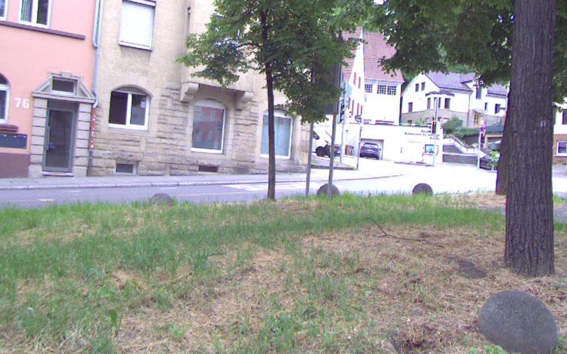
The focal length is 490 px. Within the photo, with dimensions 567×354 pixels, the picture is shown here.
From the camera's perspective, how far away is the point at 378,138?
50.3m

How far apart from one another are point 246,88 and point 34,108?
26.6 ft

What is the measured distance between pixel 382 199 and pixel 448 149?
4352 cm

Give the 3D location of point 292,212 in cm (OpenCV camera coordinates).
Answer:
(12, 53, 775)

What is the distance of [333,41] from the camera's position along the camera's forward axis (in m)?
9.72

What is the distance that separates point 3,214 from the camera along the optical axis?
6520mm

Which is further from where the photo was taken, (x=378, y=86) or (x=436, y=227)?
(x=378, y=86)

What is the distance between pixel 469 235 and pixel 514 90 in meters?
2.02

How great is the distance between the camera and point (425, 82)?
74882 millimetres

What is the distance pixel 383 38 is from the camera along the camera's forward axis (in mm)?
7295

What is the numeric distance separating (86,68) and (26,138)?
3.16m

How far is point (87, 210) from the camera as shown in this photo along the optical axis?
7384 mm

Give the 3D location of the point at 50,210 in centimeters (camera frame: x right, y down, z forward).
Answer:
(-343, 48, 693)

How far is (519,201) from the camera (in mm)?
5162

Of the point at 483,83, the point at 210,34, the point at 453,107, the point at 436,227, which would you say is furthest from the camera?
the point at 453,107

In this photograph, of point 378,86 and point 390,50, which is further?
point 378,86

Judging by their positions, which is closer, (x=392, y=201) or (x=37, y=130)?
(x=392, y=201)

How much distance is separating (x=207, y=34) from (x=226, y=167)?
1230 cm

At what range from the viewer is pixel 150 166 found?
60.0 ft

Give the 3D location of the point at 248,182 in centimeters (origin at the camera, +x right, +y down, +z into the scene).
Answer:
(-120, 17, 1654)

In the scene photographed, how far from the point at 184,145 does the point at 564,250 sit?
48.9ft

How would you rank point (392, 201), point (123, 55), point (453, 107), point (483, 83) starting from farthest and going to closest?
point (453, 107) > point (123, 55) > point (483, 83) > point (392, 201)

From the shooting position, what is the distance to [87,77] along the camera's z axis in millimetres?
16690
